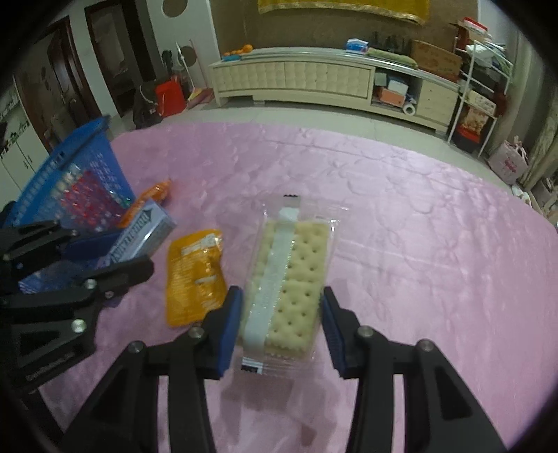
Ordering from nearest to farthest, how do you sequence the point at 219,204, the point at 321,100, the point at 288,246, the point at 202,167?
the point at 288,246 < the point at 219,204 < the point at 202,167 < the point at 321,100

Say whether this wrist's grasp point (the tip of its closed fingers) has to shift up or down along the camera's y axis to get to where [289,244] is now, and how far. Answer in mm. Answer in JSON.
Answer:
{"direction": "up", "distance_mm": 32}

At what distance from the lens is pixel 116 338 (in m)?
0.15

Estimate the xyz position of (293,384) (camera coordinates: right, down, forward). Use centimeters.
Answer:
(0.9, 10.6, 12.7)

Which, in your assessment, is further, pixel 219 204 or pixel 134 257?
pixel 219 204

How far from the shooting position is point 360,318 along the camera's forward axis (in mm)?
150

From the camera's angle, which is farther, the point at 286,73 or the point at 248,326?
the point at 286,73

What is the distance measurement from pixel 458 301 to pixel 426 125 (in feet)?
4.69

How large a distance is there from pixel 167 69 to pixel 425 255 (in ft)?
7.29

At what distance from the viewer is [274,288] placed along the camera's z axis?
10.9cm

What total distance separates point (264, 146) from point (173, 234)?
0.17 metres

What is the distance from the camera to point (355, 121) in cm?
110.0

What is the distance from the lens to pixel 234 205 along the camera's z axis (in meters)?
0.22

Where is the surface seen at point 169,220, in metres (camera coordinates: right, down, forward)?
(-0.067, -0.010, 0.117)

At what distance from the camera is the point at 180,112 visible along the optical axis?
147.4 centimetres

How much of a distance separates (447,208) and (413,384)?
23.2 cm

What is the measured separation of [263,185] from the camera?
0.773ft

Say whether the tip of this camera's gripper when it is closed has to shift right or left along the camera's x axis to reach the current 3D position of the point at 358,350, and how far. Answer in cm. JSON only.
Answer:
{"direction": "right", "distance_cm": 2.8}

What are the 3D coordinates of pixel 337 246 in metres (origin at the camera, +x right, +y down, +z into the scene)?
(0.050, 0.009, 0.186)

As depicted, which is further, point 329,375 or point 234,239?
point 234,239

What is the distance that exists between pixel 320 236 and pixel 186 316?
0.12 meters

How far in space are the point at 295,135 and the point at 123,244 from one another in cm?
26.8

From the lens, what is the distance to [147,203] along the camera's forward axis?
0.374 ft

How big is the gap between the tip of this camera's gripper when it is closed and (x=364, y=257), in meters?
0.09

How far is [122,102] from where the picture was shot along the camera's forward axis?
7.255 feet

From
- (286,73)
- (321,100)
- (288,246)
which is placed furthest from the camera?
(321,100)

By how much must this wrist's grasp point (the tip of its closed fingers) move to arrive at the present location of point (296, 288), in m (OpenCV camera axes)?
(0.007, -0.010, -0.022)
